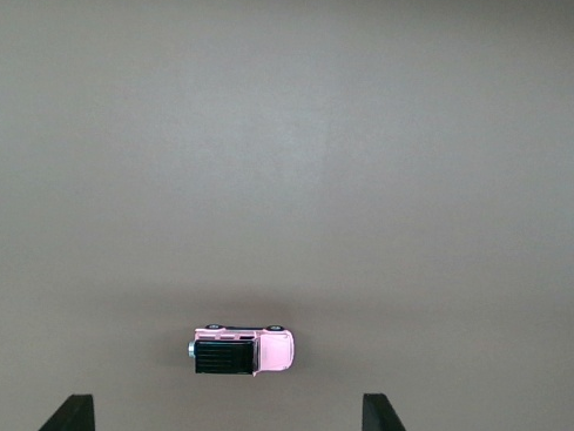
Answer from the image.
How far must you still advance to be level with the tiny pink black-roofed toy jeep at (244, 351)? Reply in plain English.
Projected onto the approach axis, the distance from the fingertips to the tiny pink black-roofed toy jeep at (244, 351) comes to 37.5 cm.
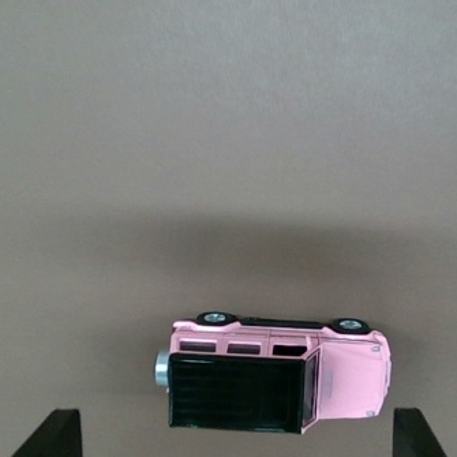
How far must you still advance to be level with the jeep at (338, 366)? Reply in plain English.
Projected onto the approach axis, the distance from the fingertips to the jeep at (338, 366) comes to 12.4 cm.
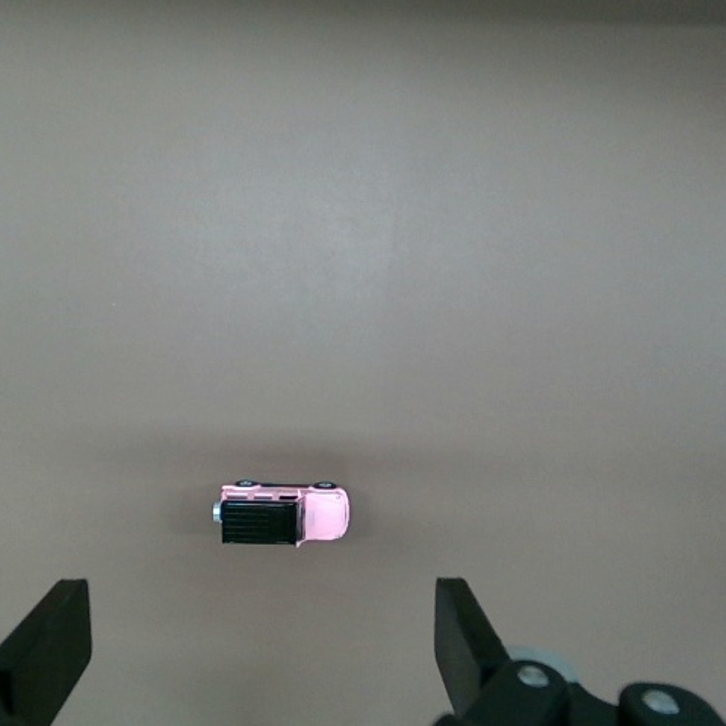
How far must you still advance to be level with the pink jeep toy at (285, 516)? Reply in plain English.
Projected onto the approach axis, the distance from the fingertips to the pink jeep toy at (285, 516) comes to 37.5 cm.
